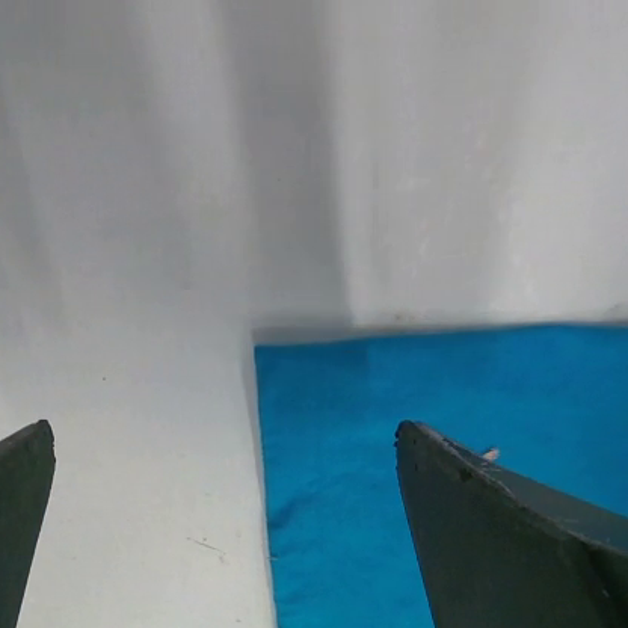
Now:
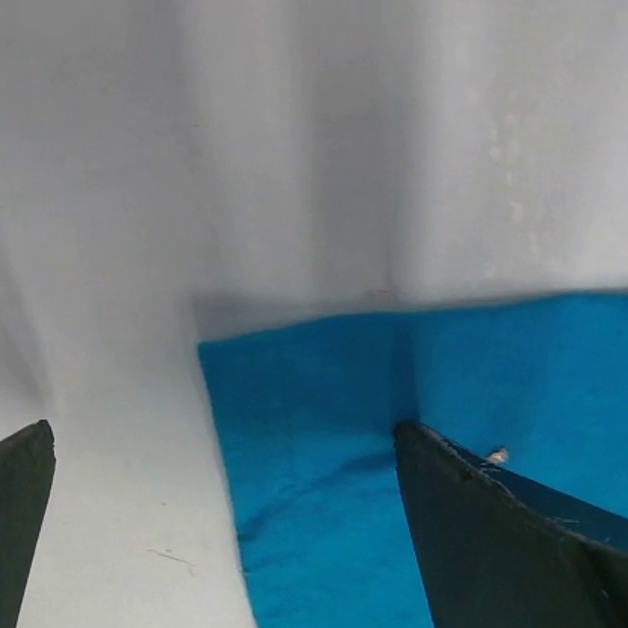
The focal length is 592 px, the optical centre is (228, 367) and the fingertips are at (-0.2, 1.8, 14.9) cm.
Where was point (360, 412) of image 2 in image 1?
[380, 415]
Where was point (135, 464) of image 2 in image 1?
[183, 457]
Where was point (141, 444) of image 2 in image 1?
[192, 439]
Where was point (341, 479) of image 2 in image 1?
[361, 473]
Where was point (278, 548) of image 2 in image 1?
[302, 537]
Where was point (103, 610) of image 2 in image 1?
[136, 596]
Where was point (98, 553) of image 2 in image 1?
[140, 540]
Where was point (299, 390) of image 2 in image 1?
[331, 394]
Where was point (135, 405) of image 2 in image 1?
[192, 405]
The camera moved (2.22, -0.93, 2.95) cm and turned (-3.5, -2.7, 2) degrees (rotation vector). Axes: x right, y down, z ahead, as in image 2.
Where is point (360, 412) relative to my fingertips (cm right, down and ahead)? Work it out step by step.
In image 1: (380, 415)
Lens distortion: small
Corrected for the turn = (380, 415) rotated by (3.5, 2.7, -2) degrees = (411, 373)
Shift in x = 411 - 360 = 51 px
Pixels from centre = 411 - 228 = 183 px
Depth = (focal length * move right - pixels from centre * move ahead) / shift = (592 * 2.22 - 183 * 2.95) / 51 = (1314.24 - 539.85) / 51 = 774.39 / 51 = 15.2 cm
Right of the camera = (x - centre x) * depth / focal length = (360 - 228) * 15.2 / 592 = 3.4 cm
Down from the camera = (y - centre y) * depth / focal length = (412 - 367) * 15.2 / 592 = 1.2 cm
Offset = (right, down, depth) - fingertips = (3.4, 1.2, 15.2) - (-0.2, 1.8, 14.9) = (3.6, -0.6, 0.3) cm
If I closed now, would that point be between the fingertips? maybe
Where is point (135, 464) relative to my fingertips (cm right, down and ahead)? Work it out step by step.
In image 1: (183, 457)
Lens distortion: small
Corrected for the turn = (183, 457) rotated by (3.5, 2.7, -2) degrees = (214, 421)
Shift in x = 214 - 135 = 79 px
Pixels from centre = 214 - 228 = -14 px
Depth = (focal length * move right - pixels from centre * move ahead) / shift = (592 * 2.22 - (-14) * 2.95) / 79 = (1314.24 - (-41.3)) / 79 = 1355.54 / 79 = 17.2 cm
Right of the camera = (x - centre x) * depth / focal length = (135 - 228) * 17.2 / 592 = -2.7 cm
Down from the camera = (y - centre y) * depth / focal length = (464 - 367) * 17.2 / 592 = 2.8 cm
Offset = (right, down, depth) - fingertips = (-2.7, 2.8, 17.2) - (-0.2, 1.8, 14.9) = (-2.5, 1.0, 2.3) cm
If I closed now, would that point be between the fingertips? no
